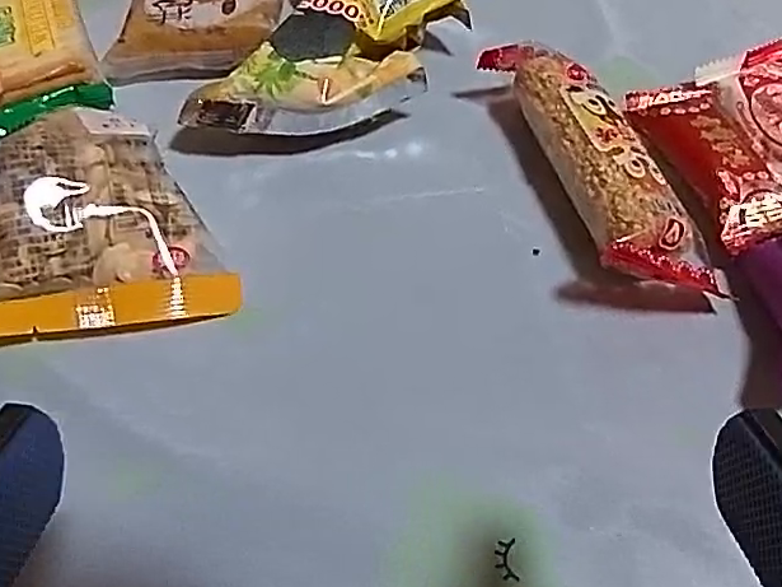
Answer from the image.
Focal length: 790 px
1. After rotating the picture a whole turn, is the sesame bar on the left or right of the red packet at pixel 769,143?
left
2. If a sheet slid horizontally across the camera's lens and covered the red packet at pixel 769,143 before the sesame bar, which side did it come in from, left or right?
right
